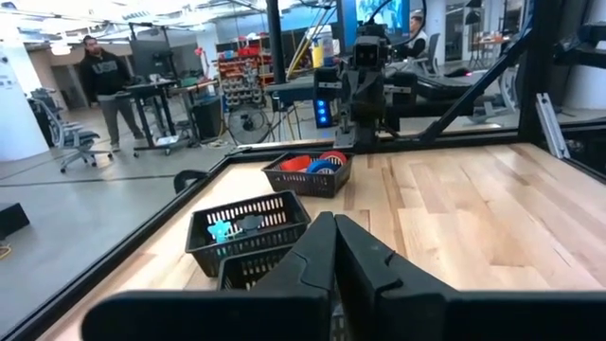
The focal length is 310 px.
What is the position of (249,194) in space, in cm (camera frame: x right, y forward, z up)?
(-10.7, 58.8, -4.0)

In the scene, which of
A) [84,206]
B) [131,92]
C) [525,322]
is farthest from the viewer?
[131,92]

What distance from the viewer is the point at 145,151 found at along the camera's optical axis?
158.99 inches

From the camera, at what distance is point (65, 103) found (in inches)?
176.80

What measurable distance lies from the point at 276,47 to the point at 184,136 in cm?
342.6

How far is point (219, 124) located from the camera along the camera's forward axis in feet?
13.712

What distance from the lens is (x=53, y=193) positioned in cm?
312.9

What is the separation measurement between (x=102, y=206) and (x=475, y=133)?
9.592ft

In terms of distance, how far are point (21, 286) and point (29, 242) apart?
63.2cm

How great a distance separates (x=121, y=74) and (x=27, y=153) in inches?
74.32

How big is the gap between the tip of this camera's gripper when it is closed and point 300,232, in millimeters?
296

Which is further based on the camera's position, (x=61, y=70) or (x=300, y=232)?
(x=61, y=70)

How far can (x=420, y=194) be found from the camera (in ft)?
1.589

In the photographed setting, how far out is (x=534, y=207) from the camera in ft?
1.331

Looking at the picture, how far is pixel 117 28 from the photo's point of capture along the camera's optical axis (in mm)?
4133

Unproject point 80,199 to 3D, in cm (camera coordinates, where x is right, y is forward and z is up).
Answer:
(-214.5, 288.6, -24.1)

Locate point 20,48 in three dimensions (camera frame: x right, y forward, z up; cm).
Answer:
(-381.6, 406.9, 167.4)

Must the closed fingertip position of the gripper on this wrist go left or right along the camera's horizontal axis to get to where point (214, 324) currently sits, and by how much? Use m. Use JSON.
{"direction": "left", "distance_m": 0.021}

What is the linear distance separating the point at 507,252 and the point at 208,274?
0.350 metres

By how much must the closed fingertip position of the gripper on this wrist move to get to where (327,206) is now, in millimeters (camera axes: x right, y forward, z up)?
(24, 388, -33)

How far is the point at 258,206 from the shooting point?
0.482 metres

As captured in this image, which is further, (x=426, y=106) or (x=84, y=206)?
(x=84, y=206)

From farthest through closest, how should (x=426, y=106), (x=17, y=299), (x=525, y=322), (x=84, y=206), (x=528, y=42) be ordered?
(x=84, y=206) → (x=17, y=299) → (x=426, y=106) → (x=528, y=42) → (x=525, y=322)

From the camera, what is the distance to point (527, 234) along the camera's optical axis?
361mm

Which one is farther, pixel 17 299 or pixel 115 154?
pixel 115 154

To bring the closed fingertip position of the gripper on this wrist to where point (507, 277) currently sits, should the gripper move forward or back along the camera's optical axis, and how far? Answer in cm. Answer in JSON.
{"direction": "forward", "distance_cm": 19.9}
